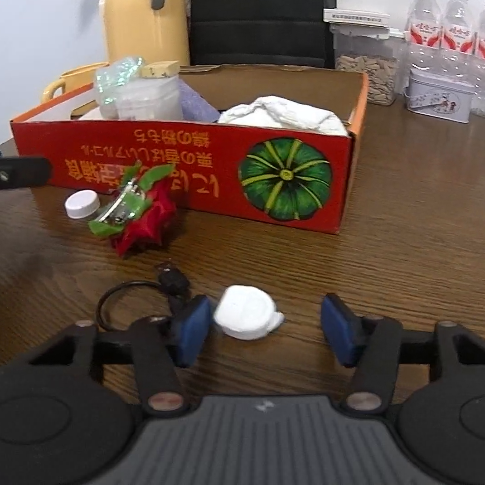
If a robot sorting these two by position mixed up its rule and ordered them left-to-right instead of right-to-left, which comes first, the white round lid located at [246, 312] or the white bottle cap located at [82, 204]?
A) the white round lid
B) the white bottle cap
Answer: B)
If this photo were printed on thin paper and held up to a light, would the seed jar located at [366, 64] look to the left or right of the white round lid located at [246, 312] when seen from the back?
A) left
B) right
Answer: A)
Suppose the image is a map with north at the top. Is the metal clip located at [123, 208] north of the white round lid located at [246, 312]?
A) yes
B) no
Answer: A)
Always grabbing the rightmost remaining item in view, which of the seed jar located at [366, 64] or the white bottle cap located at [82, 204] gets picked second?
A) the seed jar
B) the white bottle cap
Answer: B)
